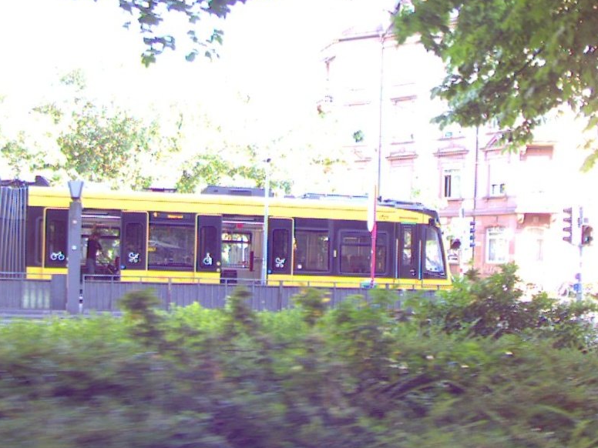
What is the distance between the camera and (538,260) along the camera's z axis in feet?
143

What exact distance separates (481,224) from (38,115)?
25.6 meters

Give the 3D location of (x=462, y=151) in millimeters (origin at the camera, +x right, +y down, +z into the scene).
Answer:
(9678, -4135, 46903)

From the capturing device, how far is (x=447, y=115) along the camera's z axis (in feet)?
36.8

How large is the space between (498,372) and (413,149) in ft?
145

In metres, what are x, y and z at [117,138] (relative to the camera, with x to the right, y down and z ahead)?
(-8.88, -3.95, 36.55)

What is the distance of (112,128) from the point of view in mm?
36512

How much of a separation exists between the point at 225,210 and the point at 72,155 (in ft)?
59.2

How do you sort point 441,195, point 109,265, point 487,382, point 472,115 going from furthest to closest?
point 441,195 > point 109,265 > point 472,115 > point 487,382

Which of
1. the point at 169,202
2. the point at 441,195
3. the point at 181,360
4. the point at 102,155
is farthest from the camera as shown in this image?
the point at 441,195

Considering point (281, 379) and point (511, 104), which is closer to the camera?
point (281, 379)

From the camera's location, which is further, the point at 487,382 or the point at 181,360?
the point at 487,382

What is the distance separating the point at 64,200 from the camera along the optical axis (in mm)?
20338

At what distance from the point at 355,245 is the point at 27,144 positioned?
17.3 meters

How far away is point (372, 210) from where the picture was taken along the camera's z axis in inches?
885

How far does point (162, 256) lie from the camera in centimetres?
2093

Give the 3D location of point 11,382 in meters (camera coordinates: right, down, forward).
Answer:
(-1.68, 0.89, 4.27)

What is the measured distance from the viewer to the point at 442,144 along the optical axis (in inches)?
1879

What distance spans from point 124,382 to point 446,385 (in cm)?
233

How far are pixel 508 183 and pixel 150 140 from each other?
21373mm

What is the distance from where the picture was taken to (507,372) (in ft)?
17.6

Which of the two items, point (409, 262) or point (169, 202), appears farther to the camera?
point (409, 262)

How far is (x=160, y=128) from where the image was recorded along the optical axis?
108 feet
